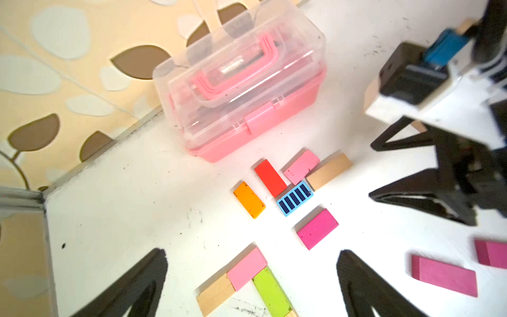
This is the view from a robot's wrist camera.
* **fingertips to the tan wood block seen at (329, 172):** 9.2 inches
